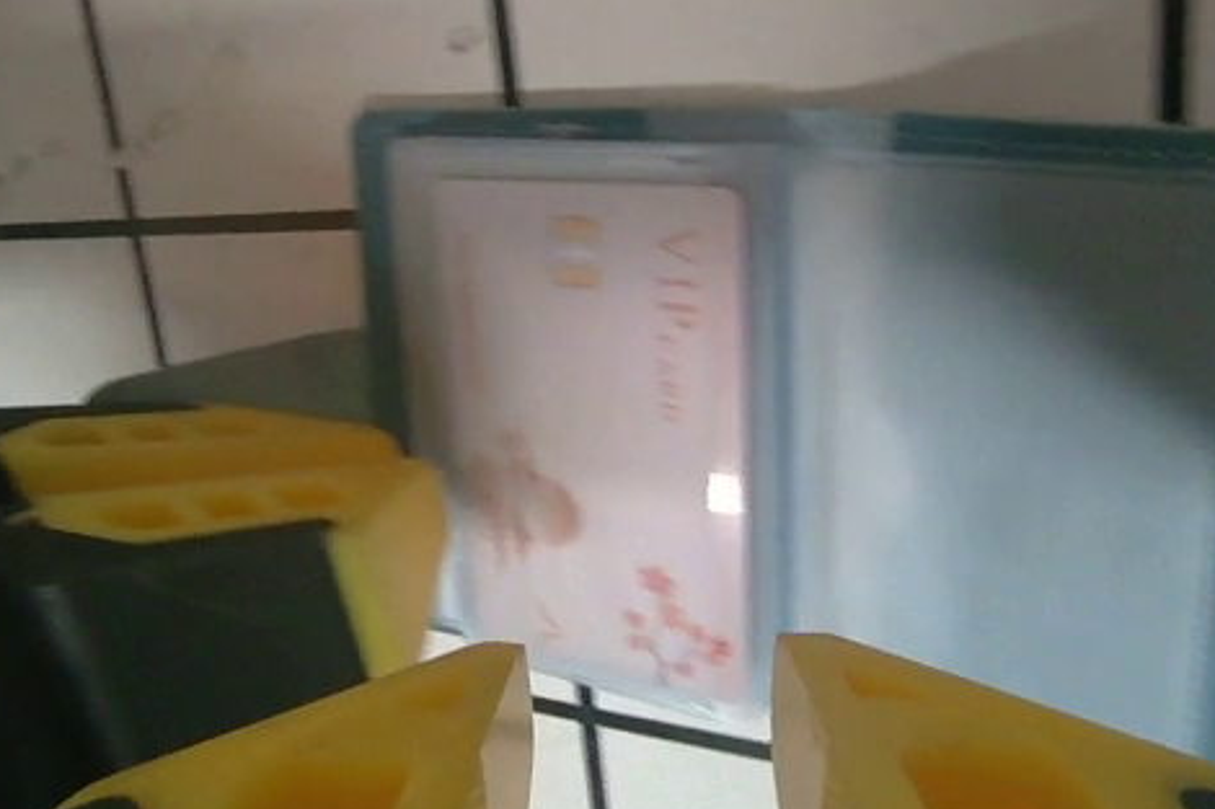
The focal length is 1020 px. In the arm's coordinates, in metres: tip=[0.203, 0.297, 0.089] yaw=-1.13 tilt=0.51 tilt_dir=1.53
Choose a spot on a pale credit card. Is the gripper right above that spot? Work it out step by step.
Pale credit card: at (595, 461)
Going straight down, the gripper lands at: (846, 447)
Gap right in the picture: about -0.043 m
Gap up in the picture: about -0.009 m
Picture right, in the arm's axes = (cos(yaw), sin(yaw)) = (cos(-1.13), sin(-1.13)) = (0.427, -0.904)
Picture up, in the arm's axes = (-sin(yaw), cos(yaw)) = (0.904, 0.427)
Move = gap right * picture right + gap up * picture up = -0.043 * (0.427, -0.904) + (-0.009) * (0.904, 0.427) = (-0.026, 0.035) m
New position = tip + move = (0.203, 0.297) + (-0.026, 0.035) = (0.177, 0.332) m
Length of the move = sqrt((-0.026)^2 + 0.035^2) = 0.044 m
Lined up (within 0.02 m)? 0.044 >= 0.02, so no
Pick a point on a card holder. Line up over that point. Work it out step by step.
Card holder: at (1056, 357)
Going straight down, the gripper lands at: (846, 447)
Gap right in the picture: about 0.027 m
Gap up in the picture: about 0.016 m
Picture right, in the arm's axes = (cos(yaw), sin(yaw)) = (cos(-1.13), sin(-1.13)) = (0.427, -0.904)
Picture up, in the arm's axes = (-sin(yaw), cos(yaw)) = (0.904, 0.427)
Move = gap right * picture right + gap up * picture up = 0.027 * (0.427, -0.904) + 0.016 * (0.904, 0.427) = (0.026, -0.018) m
New position = tip + move = (0.203, 0.297) + (0.026, -0.018) = (0.229, 0.279) m
Length of the move = sqrt(0.026^2 + (-0.018)^2) = 0.032 m
Already lined up (within 0.02 m)? 0.032 >= 0.02, so no
